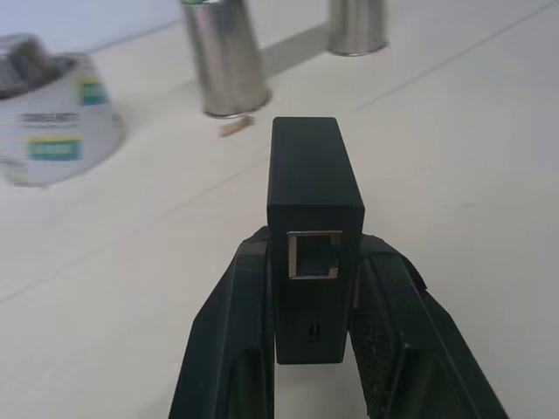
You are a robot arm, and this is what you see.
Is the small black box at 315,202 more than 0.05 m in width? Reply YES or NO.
NO
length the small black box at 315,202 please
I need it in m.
Judging from the image, the small black box at 315,202 is about 0.067 m long.
